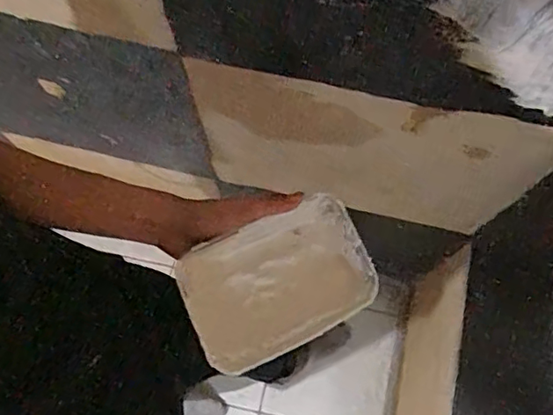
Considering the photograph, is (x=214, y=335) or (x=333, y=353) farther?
(x=333, y=353)

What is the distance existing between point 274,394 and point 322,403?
4.56 inches

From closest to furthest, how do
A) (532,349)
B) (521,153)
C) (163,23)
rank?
(163,23)
(521,153)
(532,349)

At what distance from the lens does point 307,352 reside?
1.41 metres

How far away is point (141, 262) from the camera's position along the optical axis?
52.9 cm

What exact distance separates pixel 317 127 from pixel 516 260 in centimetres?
33.3

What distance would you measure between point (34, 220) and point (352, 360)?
101.8cm

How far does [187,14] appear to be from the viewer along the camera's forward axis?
0.53 m

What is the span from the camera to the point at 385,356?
1.35 m

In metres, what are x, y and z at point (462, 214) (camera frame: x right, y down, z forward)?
(0.277, 0.010, 0.835)

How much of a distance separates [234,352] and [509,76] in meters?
0.35

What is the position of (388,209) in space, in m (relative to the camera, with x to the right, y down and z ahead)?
(0.179, 0.004, 0.897)

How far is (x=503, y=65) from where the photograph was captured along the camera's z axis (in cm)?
49.4

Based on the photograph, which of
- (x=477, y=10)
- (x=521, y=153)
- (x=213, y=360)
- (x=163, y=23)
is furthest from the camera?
(x=521, y=153)

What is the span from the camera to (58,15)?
584 millimetres

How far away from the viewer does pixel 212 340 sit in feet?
1.63

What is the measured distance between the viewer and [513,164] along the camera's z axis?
66.7 cm

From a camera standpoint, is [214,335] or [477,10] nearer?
[477,10]

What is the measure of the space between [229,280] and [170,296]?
0.187 ft

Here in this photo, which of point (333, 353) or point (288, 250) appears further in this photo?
point (333, 353)

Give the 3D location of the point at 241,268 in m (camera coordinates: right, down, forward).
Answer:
(-0.034, 0.059, 0.543)

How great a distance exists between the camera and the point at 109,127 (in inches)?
31.97

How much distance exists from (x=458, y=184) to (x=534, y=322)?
211mm
